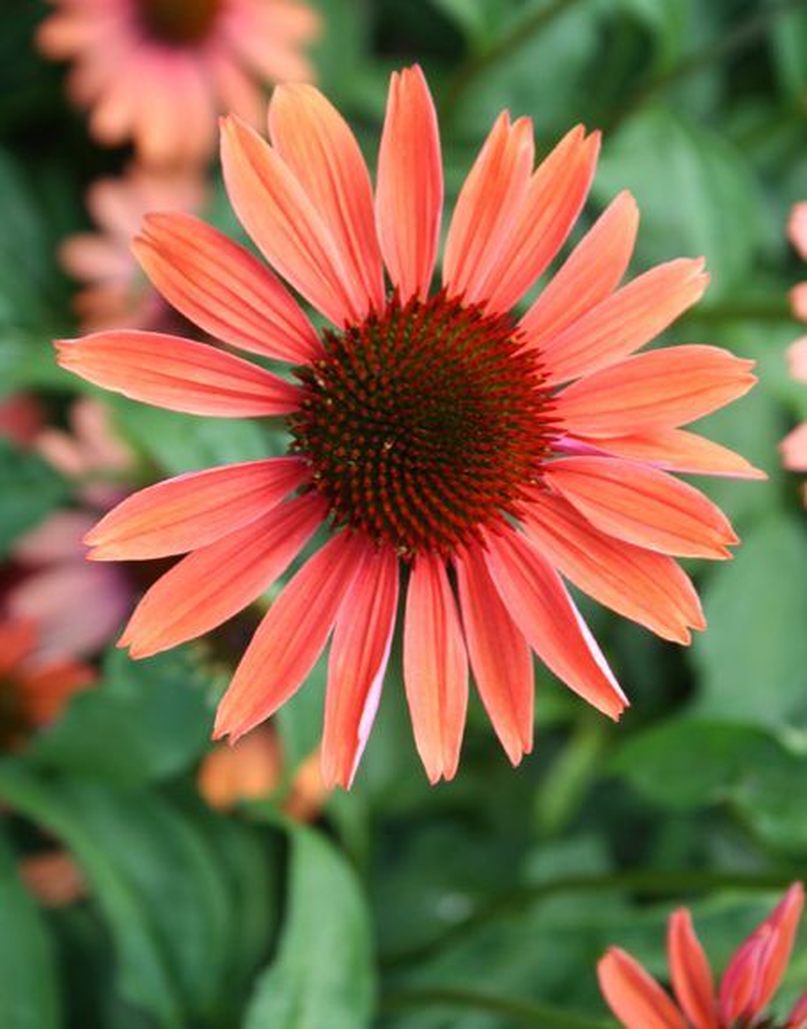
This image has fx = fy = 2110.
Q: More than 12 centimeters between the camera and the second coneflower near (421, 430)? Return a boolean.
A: True
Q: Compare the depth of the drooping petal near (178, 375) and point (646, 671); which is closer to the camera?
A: The drooping petal near (178, 375)
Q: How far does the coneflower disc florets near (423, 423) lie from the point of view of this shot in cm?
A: About 26.8 centimeters
